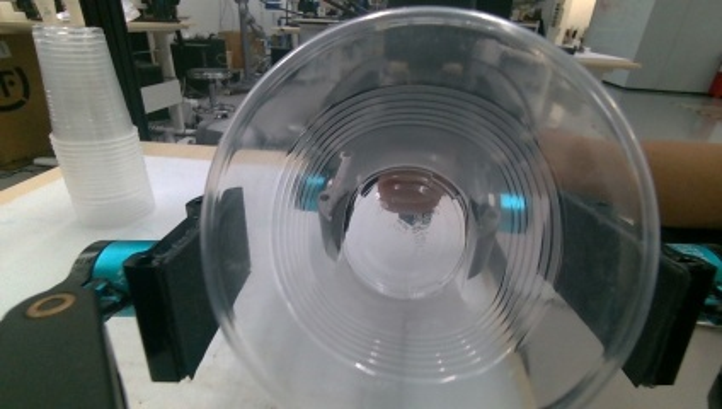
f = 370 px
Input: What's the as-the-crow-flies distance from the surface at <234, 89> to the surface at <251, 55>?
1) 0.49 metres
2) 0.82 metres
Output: 1
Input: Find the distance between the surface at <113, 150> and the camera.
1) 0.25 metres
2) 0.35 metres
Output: 2
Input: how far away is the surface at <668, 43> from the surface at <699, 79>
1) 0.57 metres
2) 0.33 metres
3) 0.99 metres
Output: 1
